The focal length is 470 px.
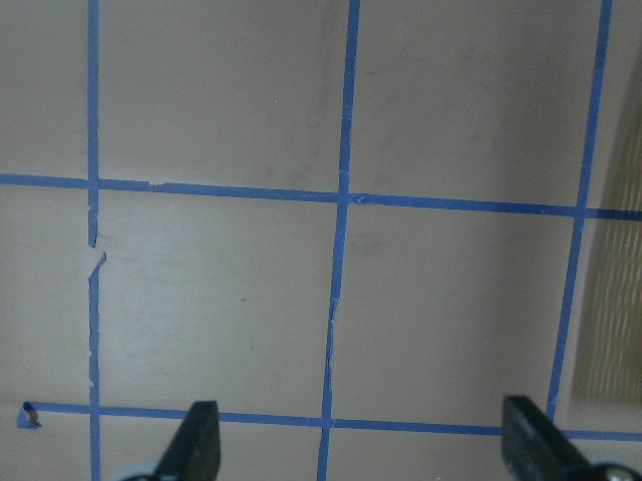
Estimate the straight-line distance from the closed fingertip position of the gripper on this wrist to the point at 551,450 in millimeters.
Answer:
64

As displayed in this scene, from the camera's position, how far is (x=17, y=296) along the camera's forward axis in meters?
0.476

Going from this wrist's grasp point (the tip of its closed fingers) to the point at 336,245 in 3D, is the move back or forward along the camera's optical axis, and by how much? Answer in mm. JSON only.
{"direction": "forward", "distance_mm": 310}

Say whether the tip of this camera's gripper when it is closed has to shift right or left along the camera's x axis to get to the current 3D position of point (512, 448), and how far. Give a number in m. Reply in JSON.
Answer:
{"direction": "right", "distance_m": 0.044}

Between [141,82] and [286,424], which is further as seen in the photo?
[286,424]

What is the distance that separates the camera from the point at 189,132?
45.2cm

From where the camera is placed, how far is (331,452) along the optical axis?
0.505 meters

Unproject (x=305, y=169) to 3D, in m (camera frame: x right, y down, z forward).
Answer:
(-0.017, -0.070, 0.458)

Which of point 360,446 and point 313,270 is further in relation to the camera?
point 360,446

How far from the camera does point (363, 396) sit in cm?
49.5

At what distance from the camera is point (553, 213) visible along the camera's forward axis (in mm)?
467

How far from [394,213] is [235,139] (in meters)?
0.173

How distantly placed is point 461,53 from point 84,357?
0.487 metres

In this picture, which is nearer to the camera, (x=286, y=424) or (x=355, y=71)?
(x=355, y=71)

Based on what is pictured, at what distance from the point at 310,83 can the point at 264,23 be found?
6.9 cm

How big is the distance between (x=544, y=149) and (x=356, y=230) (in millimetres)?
200

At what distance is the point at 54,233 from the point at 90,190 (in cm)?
5.9

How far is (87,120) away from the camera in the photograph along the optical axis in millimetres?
450

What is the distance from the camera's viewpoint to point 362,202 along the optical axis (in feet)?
1.522

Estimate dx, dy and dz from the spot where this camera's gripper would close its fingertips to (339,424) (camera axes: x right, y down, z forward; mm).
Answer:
(6, 139, 340)

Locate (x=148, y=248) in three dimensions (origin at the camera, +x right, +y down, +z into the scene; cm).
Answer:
(-17.5, 0.7, 46.9)

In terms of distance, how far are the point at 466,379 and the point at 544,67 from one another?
32.2cm

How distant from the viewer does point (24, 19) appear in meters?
0.435

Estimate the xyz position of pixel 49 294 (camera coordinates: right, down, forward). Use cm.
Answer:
(-27.9, 5.5, 47.6)

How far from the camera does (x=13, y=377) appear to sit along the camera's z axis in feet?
1.606
